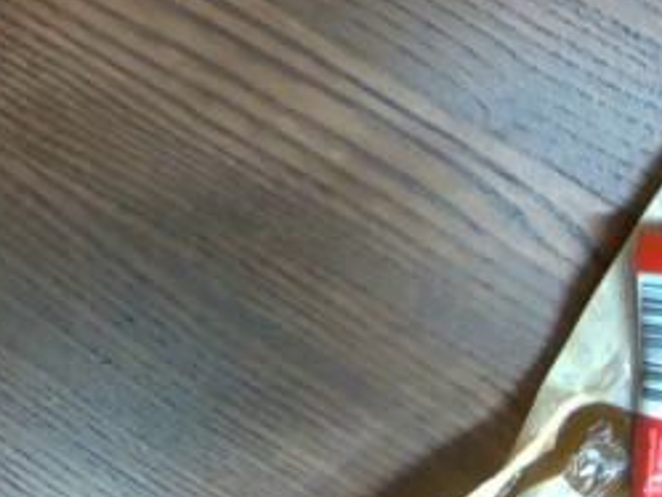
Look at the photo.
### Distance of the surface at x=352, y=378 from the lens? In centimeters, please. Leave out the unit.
23.6

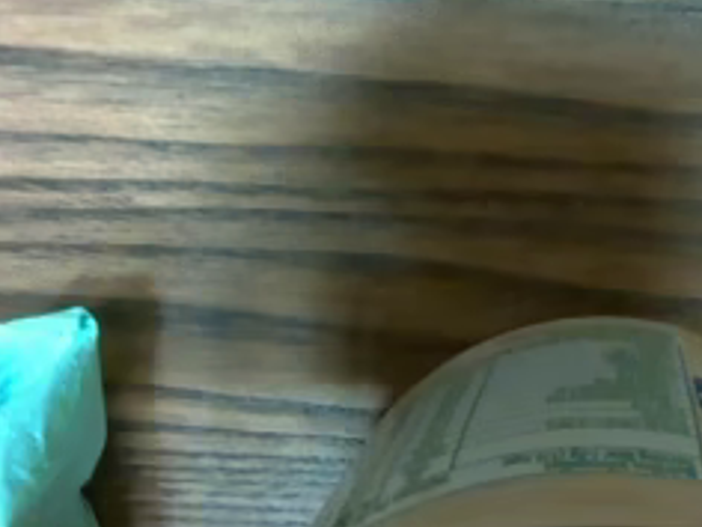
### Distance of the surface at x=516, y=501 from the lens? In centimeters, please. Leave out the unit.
7.3

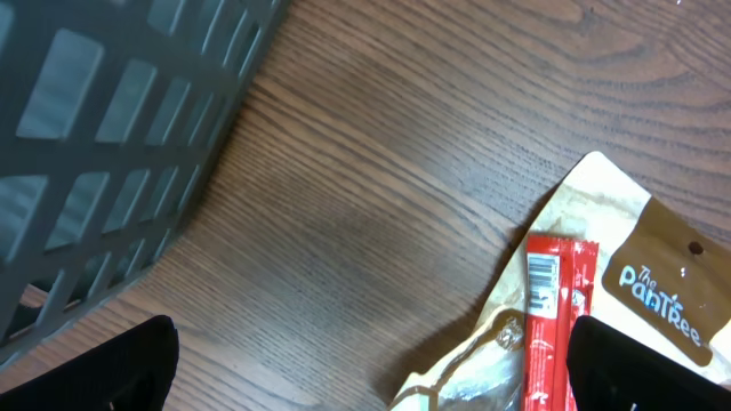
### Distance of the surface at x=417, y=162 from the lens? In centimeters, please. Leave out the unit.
22.2

